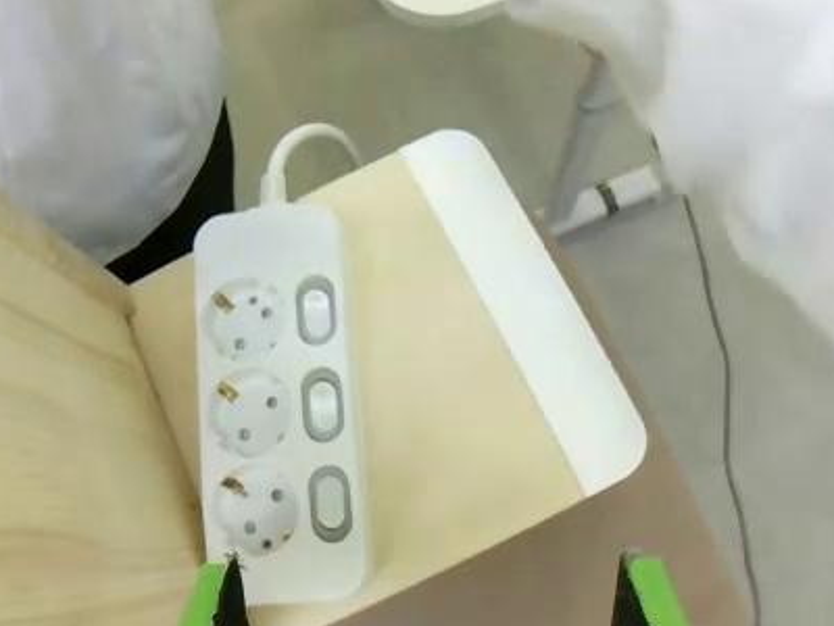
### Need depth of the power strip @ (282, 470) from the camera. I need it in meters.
The camera is 0.313 meters from the power strip @ (282, 470).

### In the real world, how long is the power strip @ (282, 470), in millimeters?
Around 174 millimeters long.

